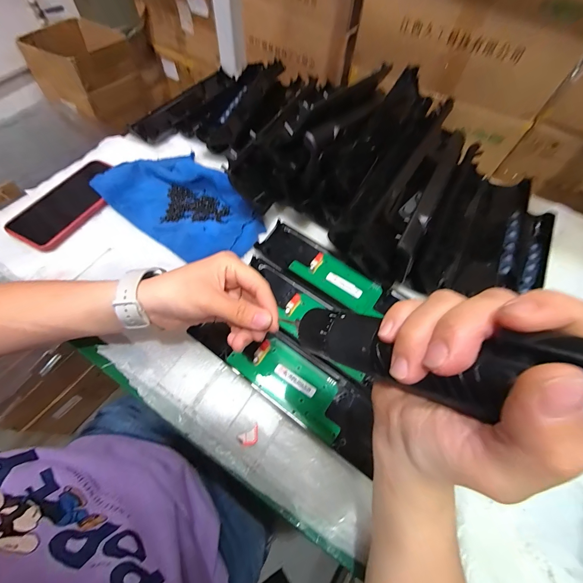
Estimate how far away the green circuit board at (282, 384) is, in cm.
31.8
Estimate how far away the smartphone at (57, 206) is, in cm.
41.5
